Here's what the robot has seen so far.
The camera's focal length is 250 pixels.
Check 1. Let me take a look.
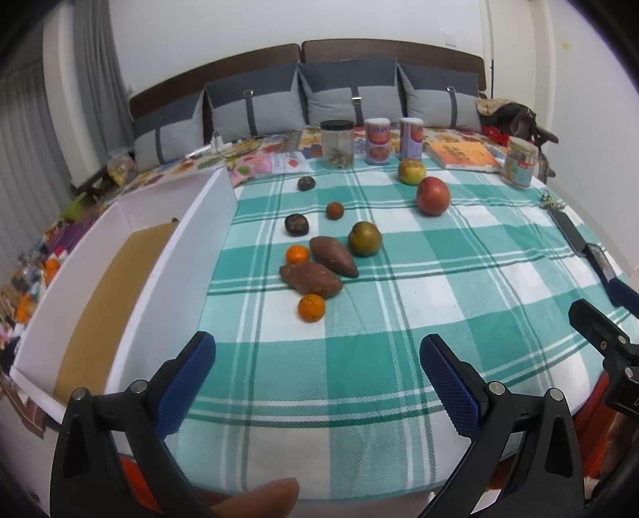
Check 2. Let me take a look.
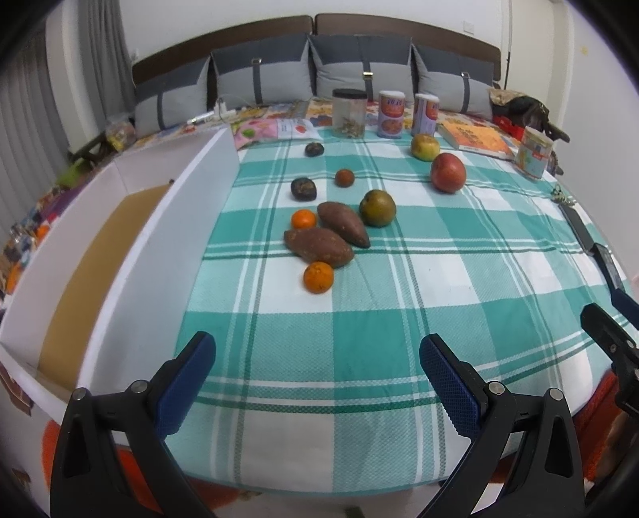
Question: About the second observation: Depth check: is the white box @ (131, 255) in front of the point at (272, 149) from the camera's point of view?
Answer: Yes.

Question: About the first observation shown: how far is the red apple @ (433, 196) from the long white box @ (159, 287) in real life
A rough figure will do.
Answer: About 42 cm.

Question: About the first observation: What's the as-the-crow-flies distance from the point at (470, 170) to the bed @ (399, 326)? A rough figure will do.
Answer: About 54 cm.

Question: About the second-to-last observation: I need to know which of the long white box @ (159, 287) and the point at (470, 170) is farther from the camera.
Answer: The point at (470, 170).

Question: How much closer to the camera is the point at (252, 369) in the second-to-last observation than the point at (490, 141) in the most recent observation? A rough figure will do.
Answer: 29 cm.

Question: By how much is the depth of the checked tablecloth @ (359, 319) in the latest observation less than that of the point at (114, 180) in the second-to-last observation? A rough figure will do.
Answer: 87 cm.

